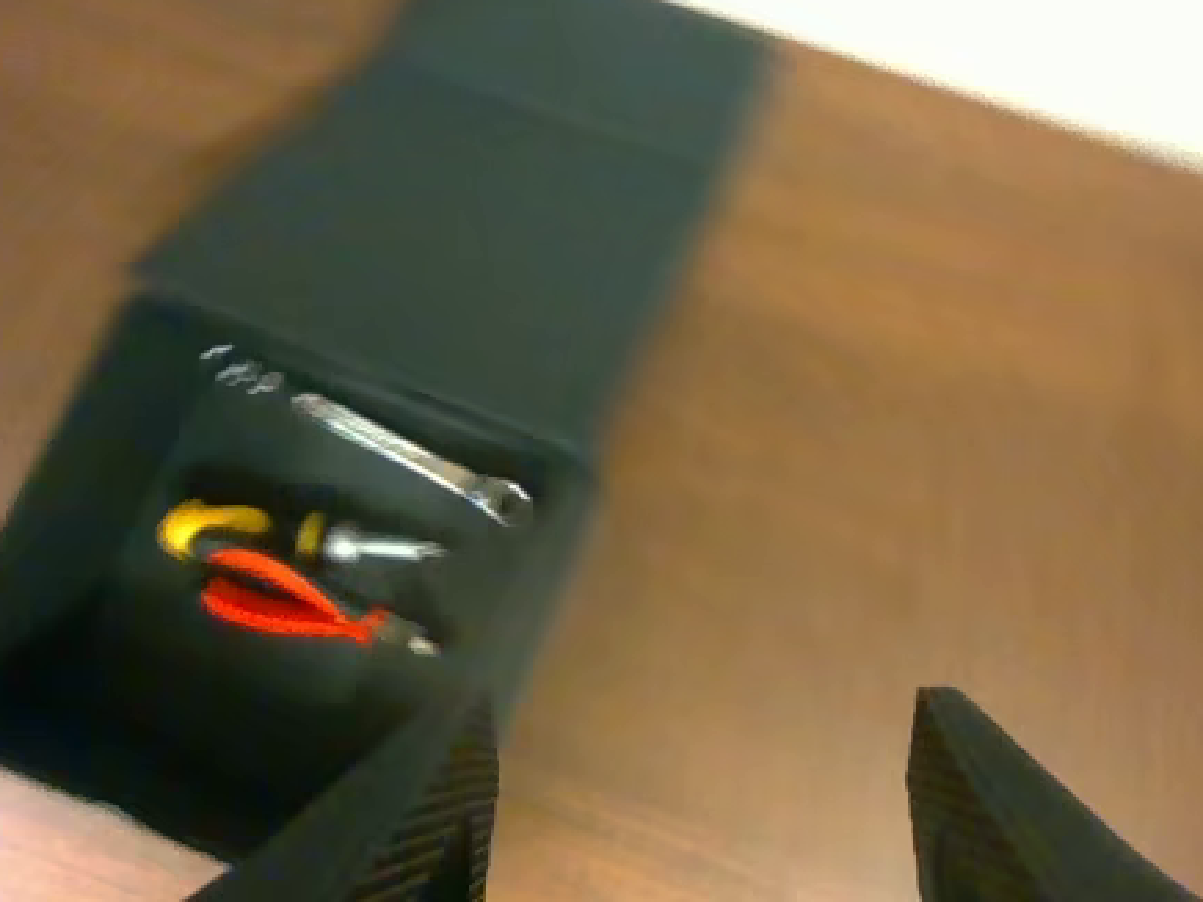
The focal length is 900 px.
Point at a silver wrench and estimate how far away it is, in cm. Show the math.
Pixel: (492, 492)
Opposite edges: (304, 393), (527, 514)
Span in the image = √((527 − 304)² + (514 − 393)²) = 254 px
Physical span ≈ 12.1 cm
Depth = focal length × physical span ÷ span in the image = 900 × 12.1 ÷ 254 = 42.9 cm
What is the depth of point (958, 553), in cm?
41.8
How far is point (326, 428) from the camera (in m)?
0.42
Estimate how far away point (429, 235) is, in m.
0.39
